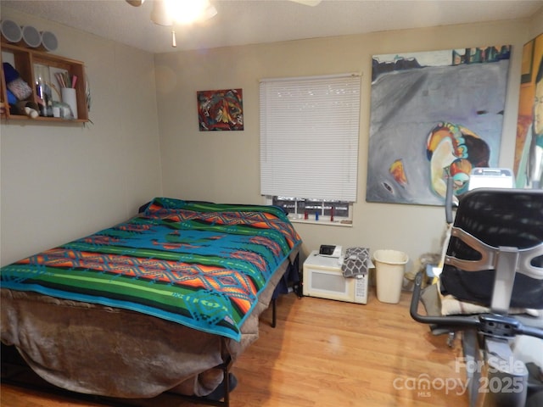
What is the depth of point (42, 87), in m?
2.482
